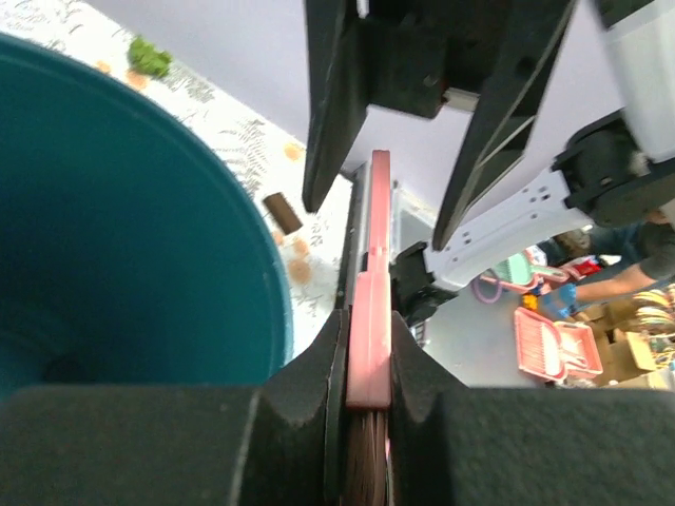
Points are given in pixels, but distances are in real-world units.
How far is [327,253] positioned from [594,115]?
1.665 feet

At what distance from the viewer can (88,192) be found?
29.9 cm

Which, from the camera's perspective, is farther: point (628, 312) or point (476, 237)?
point (628, 312)

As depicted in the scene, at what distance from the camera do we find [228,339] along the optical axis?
0.28 m

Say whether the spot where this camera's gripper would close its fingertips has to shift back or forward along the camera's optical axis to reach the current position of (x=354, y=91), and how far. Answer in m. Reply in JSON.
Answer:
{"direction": "forward", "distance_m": 0.072}

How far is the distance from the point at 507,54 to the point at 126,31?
0.64 m

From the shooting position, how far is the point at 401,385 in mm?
83

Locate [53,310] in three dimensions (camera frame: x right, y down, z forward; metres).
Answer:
(-0.240, 0.049, 0.403)

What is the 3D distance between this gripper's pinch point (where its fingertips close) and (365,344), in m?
0.04

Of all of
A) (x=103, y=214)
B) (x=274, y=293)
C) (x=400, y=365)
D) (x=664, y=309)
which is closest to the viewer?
(x=400, y=365)

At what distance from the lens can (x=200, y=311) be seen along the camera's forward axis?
0.31 meters

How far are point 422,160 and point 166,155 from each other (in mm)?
659

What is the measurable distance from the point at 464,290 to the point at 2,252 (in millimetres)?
728

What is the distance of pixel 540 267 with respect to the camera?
3.294 ft

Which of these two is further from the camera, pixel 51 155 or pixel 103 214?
pixel 103 214

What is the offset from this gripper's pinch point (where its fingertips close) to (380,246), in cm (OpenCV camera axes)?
(0.5, -2.3, 1.3)

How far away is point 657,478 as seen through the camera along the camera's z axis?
28 mm

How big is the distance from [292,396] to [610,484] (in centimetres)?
5.6

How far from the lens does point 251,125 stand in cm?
71.9

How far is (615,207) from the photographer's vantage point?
1.348 ft

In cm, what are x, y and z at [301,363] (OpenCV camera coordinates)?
(-0.7, 2.3, 9.6)

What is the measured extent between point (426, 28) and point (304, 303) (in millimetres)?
463

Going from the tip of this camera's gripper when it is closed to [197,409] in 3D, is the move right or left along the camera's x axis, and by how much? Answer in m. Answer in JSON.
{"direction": "left", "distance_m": 0.021}

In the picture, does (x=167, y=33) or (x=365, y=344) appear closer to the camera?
(x=365, y=344)

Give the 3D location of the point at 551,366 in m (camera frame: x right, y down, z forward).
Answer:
(0.448, 0.238, 0.912)

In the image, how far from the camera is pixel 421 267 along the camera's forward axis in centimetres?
58.5

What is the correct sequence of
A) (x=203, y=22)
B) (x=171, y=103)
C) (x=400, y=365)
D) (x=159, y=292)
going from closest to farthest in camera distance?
1. (x=400, y=365)
2. (x=159, y=292)
3. (x=171, y=103)
4. (x=203, y=22)
